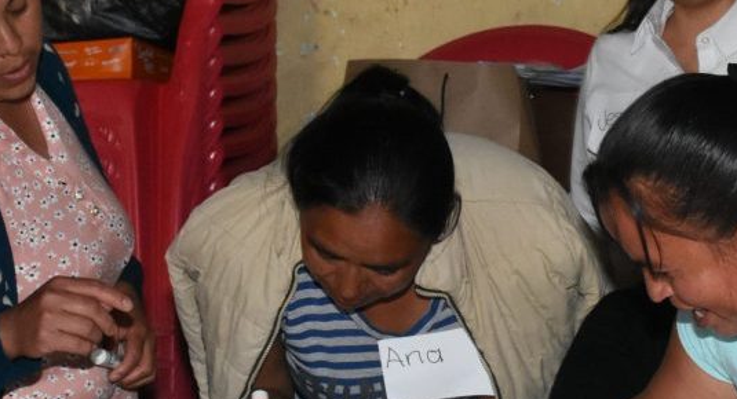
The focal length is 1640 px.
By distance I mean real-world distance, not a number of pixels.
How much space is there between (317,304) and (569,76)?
2.98ft

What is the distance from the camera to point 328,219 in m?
2.54

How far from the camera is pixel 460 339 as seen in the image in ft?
8.91

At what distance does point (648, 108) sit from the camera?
190 centimetres

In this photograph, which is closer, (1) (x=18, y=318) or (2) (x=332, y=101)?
(1) (x=18, y=318)

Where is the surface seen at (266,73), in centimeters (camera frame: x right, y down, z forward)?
(-23, -29, 378)

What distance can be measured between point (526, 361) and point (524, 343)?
31 millimetres

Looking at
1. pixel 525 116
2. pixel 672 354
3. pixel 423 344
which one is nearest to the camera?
pixel 672 354

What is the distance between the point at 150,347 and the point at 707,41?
1.19 metres

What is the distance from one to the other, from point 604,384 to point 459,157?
0.48m

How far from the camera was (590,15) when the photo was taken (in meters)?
3.87

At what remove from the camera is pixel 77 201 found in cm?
261

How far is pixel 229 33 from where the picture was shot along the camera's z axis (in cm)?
360

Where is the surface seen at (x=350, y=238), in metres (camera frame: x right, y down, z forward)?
(-0.03, 0.06, 2.52)

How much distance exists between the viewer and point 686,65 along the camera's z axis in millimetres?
3051

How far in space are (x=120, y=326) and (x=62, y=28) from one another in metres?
1.18

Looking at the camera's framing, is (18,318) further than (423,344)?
No

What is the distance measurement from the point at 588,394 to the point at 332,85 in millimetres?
1575

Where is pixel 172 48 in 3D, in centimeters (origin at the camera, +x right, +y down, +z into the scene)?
(-42, -33, 359)

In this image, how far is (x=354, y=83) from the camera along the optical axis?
2.94m

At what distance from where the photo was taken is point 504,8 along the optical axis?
3931mm

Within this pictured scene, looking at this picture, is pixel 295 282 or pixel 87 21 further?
pixel 87 21

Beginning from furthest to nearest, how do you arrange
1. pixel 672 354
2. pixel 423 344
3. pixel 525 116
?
1. pixel 525 116
2. pixel 423 344
3. pixel 672 354
